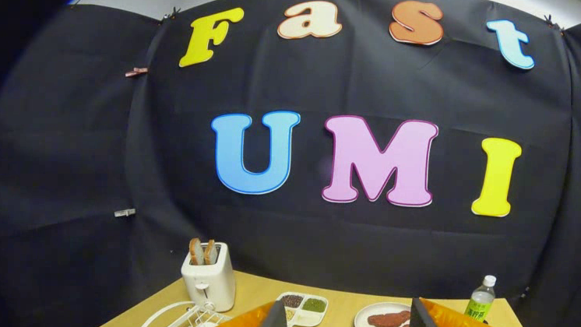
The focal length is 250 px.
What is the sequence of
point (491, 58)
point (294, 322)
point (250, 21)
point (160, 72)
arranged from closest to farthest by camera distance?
point (294, 322) → point (491, 58) → point (250, 21) → point (160, 72)

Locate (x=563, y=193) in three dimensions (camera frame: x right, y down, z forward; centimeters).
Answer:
(97.3, 7.0, 52.0)

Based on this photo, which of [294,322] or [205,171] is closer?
[294,322]

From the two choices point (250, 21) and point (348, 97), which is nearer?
point (348, 97)

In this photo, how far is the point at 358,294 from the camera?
25.88 inches

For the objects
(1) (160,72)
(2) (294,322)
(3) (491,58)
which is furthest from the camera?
(1) (160,72)

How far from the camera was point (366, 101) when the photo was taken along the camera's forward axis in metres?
0.75

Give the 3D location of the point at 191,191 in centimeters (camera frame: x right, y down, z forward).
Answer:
(-38.7, 10.6, 93.2)

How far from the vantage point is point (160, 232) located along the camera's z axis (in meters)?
0.95

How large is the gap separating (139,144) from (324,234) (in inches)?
34.42

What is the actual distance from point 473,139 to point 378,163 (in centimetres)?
32.8

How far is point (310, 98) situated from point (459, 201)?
1.991 ft

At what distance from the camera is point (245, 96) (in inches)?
34.08

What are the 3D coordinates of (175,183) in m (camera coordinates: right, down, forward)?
(-0.468, 0.071, 0.957)

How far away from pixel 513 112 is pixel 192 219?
1.25 metres

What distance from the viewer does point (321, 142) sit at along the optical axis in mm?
787

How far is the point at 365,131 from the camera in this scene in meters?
0.75

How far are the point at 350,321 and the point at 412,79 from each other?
33.08 inches

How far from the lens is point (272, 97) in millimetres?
837

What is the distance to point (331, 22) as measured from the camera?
786 millimetres

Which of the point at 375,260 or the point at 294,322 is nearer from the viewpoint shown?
the point at 294,322

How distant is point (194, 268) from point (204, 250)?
148 millimetres

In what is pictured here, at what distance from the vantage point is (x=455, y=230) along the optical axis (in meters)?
0.66
